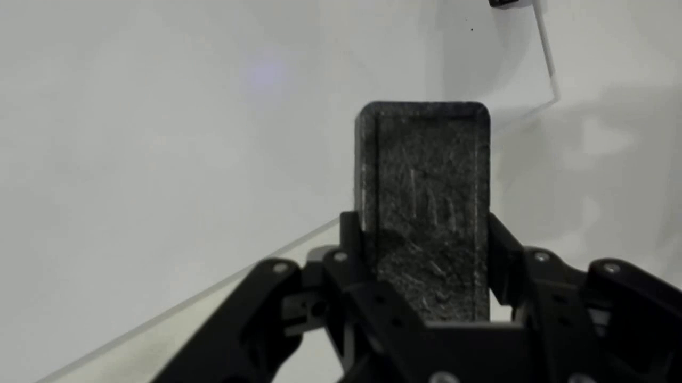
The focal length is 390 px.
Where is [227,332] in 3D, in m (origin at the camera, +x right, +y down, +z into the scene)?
(-0.027, 0.032, 0.090)

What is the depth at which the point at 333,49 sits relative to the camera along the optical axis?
28.6cm

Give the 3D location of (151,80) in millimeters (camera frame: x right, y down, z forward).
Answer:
(-114, -67, 232)

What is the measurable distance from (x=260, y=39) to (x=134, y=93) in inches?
3.41

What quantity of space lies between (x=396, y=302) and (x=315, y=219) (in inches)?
7.87

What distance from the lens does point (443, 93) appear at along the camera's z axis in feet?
1.11

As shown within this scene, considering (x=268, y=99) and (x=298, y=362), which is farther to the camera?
(x=298, y=362)

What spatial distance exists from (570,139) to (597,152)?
0.05m

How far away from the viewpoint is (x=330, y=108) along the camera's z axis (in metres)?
0.29

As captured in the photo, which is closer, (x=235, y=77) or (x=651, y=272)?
(x=235, y=77)

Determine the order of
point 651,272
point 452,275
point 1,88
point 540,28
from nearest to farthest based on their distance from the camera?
point 452,275 < point 1,88 < point 540,28 < point 651,272

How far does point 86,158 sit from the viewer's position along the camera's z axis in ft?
0.72

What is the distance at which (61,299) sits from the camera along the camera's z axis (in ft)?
0.73

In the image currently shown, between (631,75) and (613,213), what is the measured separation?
18.3 centimetres

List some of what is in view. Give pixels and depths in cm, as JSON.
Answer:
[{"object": "duster", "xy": [429, 171], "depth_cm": 14.5}]

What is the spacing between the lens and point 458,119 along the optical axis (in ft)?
0.48

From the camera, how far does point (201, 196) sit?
0.25 m

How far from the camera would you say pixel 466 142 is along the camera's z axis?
14.7cm
